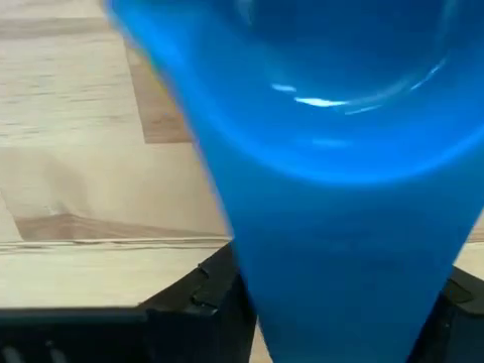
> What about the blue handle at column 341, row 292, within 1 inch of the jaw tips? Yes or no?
no
